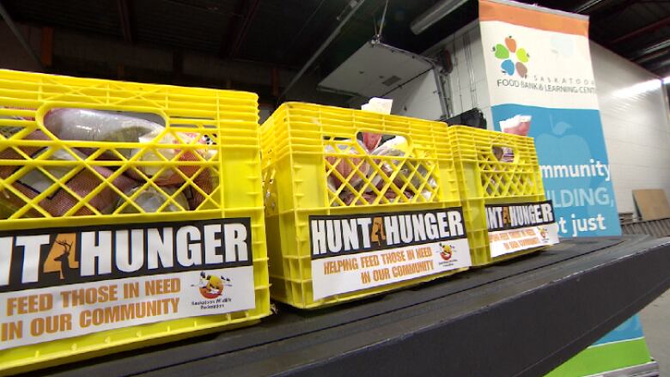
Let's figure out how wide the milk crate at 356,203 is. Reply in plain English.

33.9 cm or so.

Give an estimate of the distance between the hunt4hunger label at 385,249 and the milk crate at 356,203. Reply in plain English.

Looks like 8.9 cm.

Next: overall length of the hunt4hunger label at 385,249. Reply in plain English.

About 25.4 cm.

